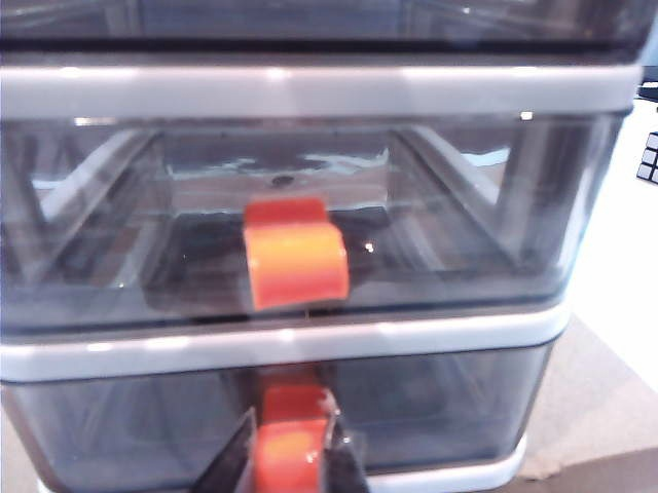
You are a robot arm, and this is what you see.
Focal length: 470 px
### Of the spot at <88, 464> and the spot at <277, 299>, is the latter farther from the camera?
Nope.

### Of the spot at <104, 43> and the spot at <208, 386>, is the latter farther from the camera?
Yep.

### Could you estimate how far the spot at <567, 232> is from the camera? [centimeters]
Roughly 10.2 centimetres.

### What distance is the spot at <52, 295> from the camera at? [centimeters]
Roughly 8.4 centimetres.

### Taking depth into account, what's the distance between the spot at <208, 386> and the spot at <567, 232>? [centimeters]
Roughly 8.3 centimetres.

